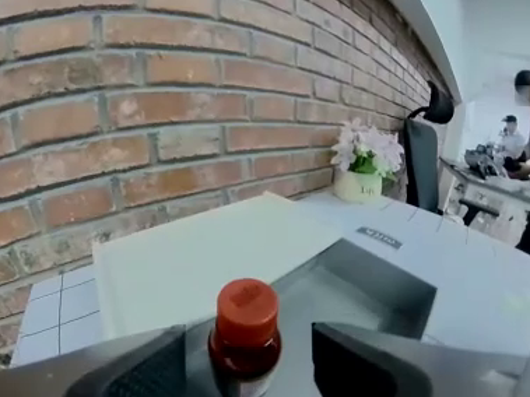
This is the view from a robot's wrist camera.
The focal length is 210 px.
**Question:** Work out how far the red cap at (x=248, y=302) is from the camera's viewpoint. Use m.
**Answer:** Roughly 0.096m from the viewpoint.

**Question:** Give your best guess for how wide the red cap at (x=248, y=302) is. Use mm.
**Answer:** Around 27mm, I'd say.

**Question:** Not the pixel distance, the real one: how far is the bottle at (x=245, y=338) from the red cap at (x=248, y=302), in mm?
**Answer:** Roughly 17mm in a straight line.

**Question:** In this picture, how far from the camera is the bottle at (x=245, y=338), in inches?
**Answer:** I'd estimate 3.5in.

